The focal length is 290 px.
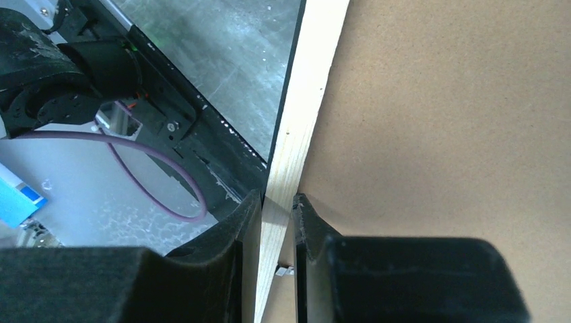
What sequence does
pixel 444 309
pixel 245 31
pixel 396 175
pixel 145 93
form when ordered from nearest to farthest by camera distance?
pixel 444 309 → pixel 396 175 → pixel 245 31 → pixel 145 93

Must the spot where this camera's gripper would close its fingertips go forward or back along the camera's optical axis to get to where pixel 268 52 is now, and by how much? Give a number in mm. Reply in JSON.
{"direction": "forward", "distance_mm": 124}

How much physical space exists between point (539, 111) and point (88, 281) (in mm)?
176

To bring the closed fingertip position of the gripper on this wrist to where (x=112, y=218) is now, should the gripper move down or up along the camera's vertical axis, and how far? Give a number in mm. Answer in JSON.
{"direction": "down", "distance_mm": 77}

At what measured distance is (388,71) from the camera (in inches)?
4.97

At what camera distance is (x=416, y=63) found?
0.125 meters

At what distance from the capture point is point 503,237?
16.9cm

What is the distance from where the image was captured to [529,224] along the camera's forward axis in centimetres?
16.4

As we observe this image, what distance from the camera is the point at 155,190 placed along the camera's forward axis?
407 mm

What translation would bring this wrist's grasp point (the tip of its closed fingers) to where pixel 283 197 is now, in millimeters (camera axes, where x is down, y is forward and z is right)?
(1, 2, 2)

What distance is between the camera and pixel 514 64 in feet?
0.413

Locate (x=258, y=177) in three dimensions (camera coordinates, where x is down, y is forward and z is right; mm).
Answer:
(20, 337, -37)

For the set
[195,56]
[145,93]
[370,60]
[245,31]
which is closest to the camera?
[370,60]

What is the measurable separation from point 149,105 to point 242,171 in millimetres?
130

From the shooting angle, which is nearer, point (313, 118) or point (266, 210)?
point (313, 118)

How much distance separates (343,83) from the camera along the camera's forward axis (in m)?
0.129

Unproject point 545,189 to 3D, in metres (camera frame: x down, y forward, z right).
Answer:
(0.016, 0.154, 0.136)

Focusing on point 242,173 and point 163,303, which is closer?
point 163,303

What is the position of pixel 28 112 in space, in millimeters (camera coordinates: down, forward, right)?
(-36, 218, -198)

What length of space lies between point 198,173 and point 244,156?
0.072 meters

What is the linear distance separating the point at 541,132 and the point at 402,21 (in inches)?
3.53

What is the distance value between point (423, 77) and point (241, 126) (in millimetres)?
222

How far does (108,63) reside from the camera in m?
0.281

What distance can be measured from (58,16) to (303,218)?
38.8cm

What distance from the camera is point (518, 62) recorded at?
126 millimetres

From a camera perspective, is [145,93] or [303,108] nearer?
[303,108]

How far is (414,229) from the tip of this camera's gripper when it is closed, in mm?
80
